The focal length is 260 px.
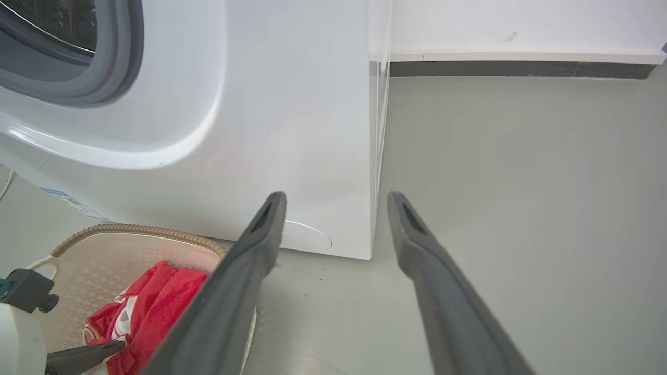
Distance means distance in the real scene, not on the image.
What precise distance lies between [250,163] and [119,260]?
0.34 meters

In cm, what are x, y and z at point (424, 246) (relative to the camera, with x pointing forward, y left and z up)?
(8.1, -2.9, -2.0)

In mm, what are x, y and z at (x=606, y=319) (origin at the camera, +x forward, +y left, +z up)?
(335, -390, -191)

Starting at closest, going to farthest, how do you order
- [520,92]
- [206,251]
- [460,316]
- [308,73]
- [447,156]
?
[460,316] → [308,73] → [206,251] → [447,156] → [520,92]

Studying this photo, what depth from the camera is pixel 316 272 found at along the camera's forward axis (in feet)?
1.45

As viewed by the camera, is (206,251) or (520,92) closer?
(206,251)

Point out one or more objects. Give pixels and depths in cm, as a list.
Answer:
- dark skirting (521,69): 66.9 cm
- white wall (521,25): 59.8 cm

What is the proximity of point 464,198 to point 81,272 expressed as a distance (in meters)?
0.66

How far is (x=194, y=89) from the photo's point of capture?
0.21 m

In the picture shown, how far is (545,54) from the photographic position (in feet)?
2.04

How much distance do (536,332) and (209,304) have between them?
45.9 cm

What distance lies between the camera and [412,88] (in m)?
0.73

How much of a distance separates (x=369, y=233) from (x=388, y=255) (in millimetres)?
132

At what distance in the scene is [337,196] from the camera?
0.27 metres

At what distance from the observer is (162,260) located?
0.41m

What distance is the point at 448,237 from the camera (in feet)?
1.47

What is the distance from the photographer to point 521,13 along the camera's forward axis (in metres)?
0.58

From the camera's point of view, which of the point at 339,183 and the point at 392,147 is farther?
the point at 392,147
